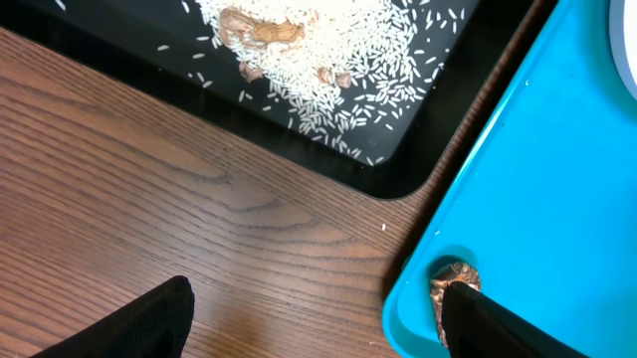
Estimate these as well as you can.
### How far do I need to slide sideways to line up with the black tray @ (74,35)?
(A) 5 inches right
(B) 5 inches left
B

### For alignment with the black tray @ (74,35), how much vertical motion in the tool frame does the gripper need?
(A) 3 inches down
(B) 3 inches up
B

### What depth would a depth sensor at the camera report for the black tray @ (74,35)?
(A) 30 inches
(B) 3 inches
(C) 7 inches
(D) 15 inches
C

